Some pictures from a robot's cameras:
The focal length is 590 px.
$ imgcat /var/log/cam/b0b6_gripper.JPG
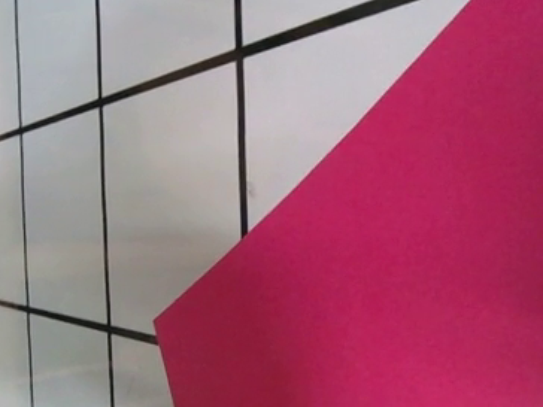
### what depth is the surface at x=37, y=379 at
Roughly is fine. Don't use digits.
thirty-three centimetres

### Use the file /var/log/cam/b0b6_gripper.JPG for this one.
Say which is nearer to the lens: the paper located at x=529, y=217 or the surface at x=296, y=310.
the paper located at x=529, y=217

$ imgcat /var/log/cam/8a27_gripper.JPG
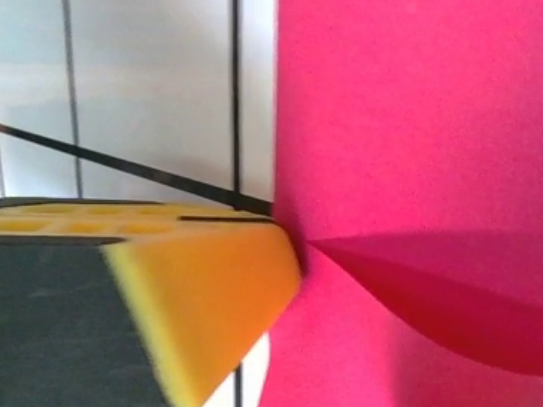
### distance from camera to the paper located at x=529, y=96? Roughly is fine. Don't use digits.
eight centimetres

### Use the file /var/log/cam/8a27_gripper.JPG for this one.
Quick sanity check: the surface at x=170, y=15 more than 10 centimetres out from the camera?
yes

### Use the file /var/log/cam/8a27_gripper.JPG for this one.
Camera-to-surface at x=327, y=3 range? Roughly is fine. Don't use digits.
eleven centimetres

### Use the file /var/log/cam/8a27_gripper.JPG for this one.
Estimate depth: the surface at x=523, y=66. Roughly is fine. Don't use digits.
eight centimetres

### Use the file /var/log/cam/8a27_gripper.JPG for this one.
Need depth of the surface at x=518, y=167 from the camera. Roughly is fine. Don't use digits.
nine centimetres

